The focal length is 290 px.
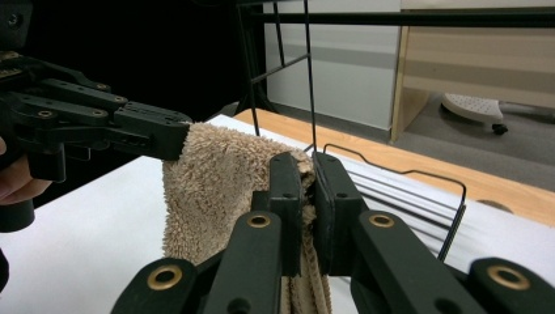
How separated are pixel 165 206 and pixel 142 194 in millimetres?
62

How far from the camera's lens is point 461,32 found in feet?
3.78

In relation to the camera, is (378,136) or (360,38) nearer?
(360,38)

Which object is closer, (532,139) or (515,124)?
(532,139)

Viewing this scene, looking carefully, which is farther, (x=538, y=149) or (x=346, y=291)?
(x=538, y=149)

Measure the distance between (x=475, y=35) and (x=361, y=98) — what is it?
1.858ft

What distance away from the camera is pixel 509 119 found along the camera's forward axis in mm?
1608

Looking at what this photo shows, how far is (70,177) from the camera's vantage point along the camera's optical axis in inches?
54.13

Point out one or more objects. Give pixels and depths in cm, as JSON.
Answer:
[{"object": "rack", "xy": [399, 190], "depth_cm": 40.3}, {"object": "towel", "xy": [219, 190], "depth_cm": 15.5}]

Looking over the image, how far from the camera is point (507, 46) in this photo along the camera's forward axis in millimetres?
1079

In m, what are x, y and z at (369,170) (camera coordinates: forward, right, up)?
(0.446, 0.145, -0.022)

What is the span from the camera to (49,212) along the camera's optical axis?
456 millimetres

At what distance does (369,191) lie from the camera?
40.7cm

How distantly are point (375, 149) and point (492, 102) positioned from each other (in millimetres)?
1501

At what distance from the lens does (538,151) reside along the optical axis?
1.36m

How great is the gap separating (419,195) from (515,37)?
3.552 ft

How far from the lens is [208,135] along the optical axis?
0.532 feet

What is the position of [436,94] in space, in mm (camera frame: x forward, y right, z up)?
(1946, 1097, 426)
